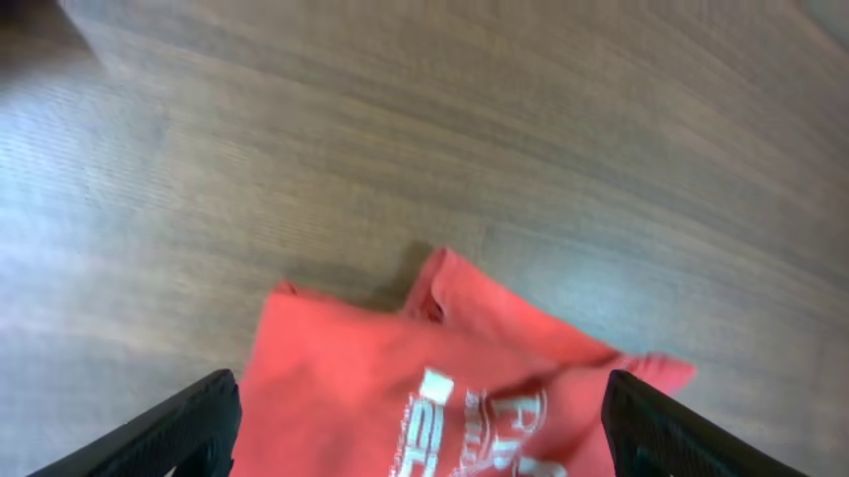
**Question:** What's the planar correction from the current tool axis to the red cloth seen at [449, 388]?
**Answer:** To center the red cloth seen at [449, 388] on the tool axis, the gripper moves 0.013 meters right and 0.095 meters down.

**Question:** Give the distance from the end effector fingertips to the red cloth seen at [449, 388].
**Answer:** The straight-line distance between the gripper tips and the red cloth is 0.135 meters.

